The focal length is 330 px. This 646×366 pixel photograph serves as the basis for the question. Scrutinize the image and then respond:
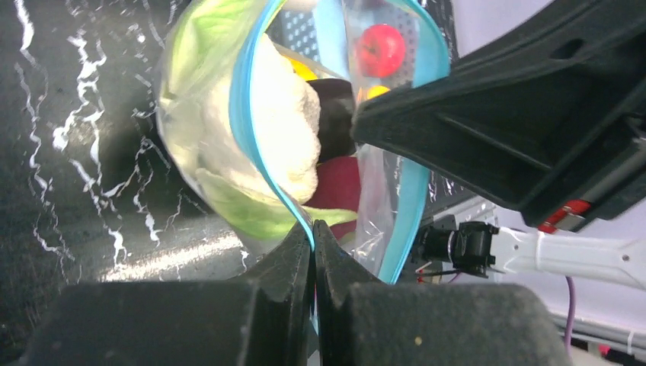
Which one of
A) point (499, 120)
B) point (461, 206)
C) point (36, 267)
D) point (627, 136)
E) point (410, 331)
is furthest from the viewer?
point (461, 206)

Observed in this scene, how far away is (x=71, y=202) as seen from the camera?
1.005ft

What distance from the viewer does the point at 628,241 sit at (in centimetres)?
38.9

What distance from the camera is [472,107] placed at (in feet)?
0.428

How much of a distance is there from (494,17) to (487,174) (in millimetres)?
752

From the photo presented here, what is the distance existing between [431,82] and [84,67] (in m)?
0.334

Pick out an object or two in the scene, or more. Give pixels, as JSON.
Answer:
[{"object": "blue zipper", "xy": [247, 114]}, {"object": "pale cabbage", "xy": [283, 130]}]

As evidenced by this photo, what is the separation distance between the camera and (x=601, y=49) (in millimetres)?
101

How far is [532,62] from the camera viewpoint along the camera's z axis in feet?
0.371

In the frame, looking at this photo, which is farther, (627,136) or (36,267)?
(36,267)

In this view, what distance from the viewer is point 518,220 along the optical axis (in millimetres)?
785

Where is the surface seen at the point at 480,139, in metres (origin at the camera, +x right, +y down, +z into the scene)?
(0.067, -0.019, 0.135)

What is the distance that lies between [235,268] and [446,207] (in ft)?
1.571

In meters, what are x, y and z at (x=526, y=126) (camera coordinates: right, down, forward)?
(0.085, -0.024, 0.132)

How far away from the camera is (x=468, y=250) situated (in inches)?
20.93

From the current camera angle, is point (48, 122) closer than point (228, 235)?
Yes

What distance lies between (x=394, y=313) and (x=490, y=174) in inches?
5.42

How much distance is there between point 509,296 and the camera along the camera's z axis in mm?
33
